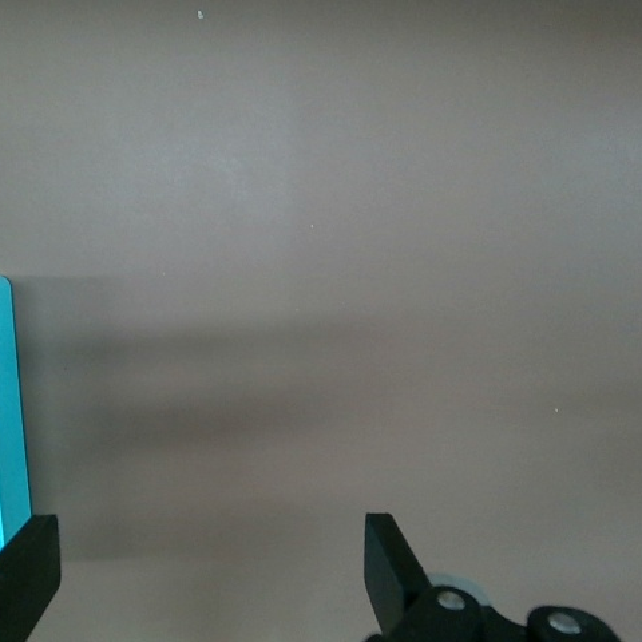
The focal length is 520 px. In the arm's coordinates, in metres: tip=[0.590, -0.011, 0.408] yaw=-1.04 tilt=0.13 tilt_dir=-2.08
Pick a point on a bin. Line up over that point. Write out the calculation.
Bin: at (6, 400)
Spot straight below the gripper: (211, 309)
Gap right in the image: about -0.209 m
Gap up in the image: about -0.077 m
Image right, in the arm's axes = (cos(yaw), sin(yaw)) = (cos(-1.04), sin(-1.04)) = (0.506, -0.862)
Image up, in the arm's axes = (-sin(yaw), cos(yaw)) = (0.862, 0.506)
Move = gap right * image right + gap up * image up = -0.209 * (0.506, -0.862) + (-0.077) * (0.862, 0.506) = (-0.172, 0.141) m
New position = tip + move = (0.590, -0.011) + (-0.172, 0.141) = (0.418, 0.130) m
Length of the move = sqrt((-0.172)^2 + 0.141^2) = 0.222 m
Lined up already (within 0.02 m)? 0.222 >= 0.02, so no
